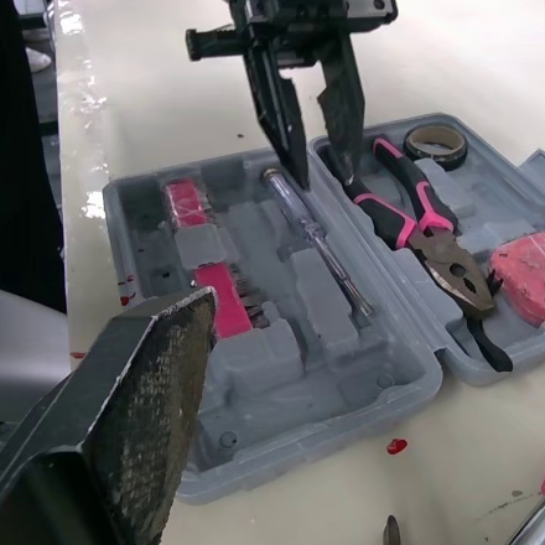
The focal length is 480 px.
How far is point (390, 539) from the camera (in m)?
0.170
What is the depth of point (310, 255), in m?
0.254
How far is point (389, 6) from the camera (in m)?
0.231
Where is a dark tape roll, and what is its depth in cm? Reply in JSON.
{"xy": [419, 141], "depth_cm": 33.9}
